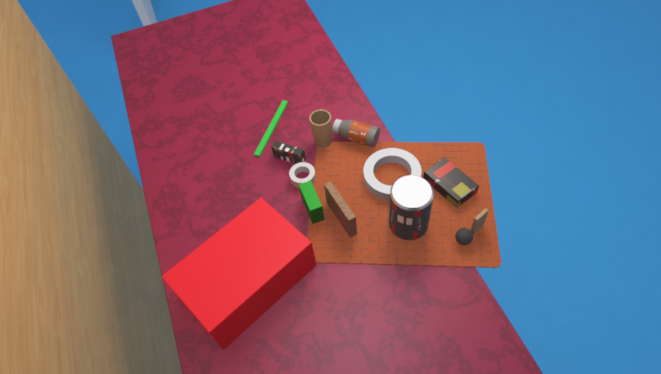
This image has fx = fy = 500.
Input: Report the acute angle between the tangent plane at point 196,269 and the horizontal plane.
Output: ~0°
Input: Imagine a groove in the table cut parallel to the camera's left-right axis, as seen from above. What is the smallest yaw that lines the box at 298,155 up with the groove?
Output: ~24°
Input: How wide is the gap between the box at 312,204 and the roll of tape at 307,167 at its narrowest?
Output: ~2.1 centimetres
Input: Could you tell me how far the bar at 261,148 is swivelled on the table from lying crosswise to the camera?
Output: ~71°
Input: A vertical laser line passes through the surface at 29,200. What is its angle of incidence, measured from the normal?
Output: ~90°
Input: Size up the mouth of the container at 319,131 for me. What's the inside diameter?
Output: ~3.9 centimetres
